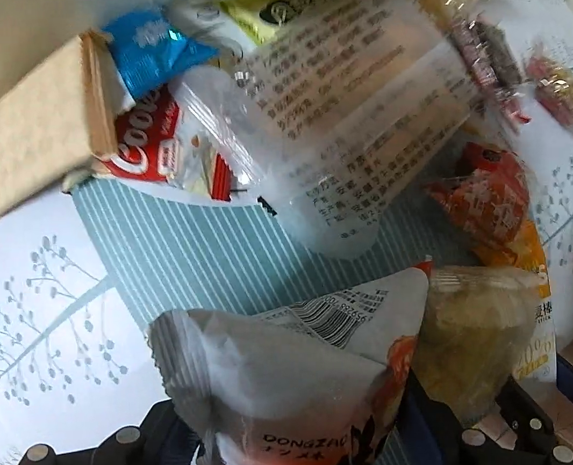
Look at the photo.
I'd like the distance from the camera to the spot at (447, 315).
Answer: 10.2cm
The spot at (182, 100) is how far from the camera?
Answer: 11.6cm
Depth reading at the spot at (166, 173)?
Answer: 12.3cm
What depth would a depth sensor at the camera report for the spot at (366, 100)?
Answer: 10.0cm
Pick the farther one: the spot at (154, 293) or the spot at (315, 307).
Answer: the spot at (154, 293)
